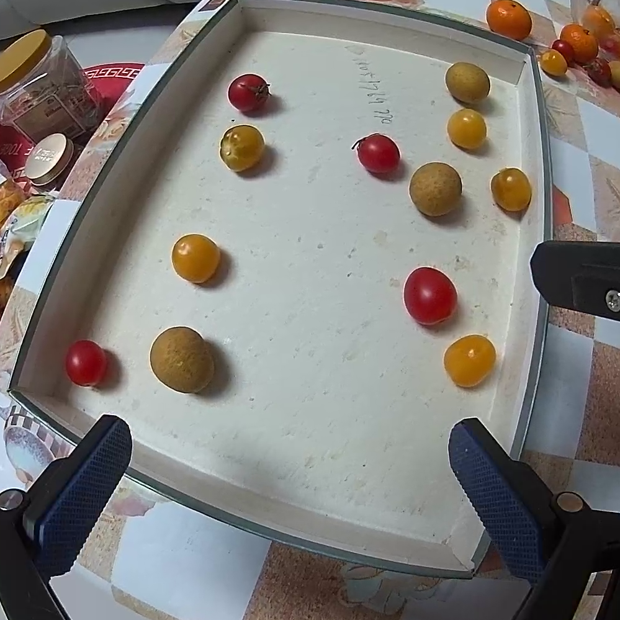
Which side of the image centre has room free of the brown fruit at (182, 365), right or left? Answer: right
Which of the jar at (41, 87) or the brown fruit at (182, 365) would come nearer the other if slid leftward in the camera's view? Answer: the brown fruit
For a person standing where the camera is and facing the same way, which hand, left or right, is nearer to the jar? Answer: left
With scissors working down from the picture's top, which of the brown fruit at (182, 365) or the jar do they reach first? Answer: the jar
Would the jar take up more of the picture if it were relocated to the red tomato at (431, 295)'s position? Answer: yes
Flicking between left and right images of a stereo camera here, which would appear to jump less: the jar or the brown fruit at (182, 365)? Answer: the jar
